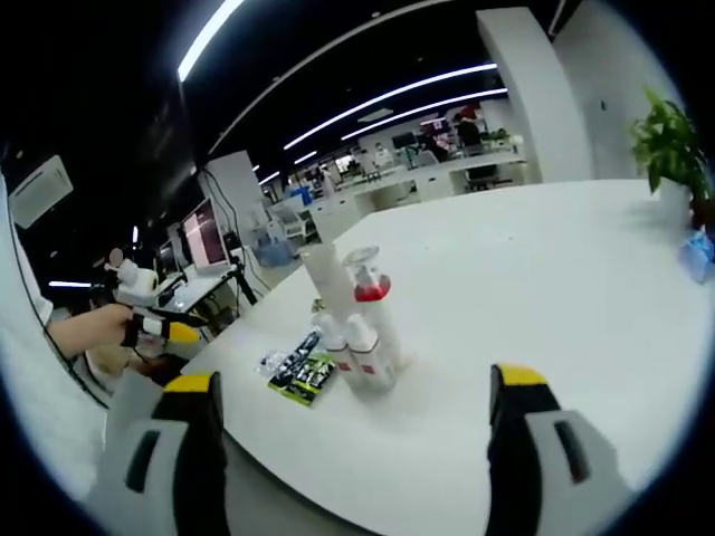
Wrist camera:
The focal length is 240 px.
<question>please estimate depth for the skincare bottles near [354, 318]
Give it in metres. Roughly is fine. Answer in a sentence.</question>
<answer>Along the camera's viewing axis, the skincare bottles near [354, 318] is 0.24 m out.</answer>
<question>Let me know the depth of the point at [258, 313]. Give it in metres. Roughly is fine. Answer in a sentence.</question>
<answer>The point at [258, 313] sits 0.63 m from the camera.</answer>
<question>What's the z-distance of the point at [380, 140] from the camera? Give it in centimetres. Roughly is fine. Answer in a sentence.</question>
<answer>The camera is separated from the point at [380, 140] by 486 cm.</answer>
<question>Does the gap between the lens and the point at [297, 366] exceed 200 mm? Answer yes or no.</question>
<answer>Yes.</answer>
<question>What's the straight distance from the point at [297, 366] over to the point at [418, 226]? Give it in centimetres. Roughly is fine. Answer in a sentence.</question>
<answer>A straight line from the point at [297, 366] to the point at [418, 226] would be 64 cm long.</answer>
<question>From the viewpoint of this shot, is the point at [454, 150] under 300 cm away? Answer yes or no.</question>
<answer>No.</answer>
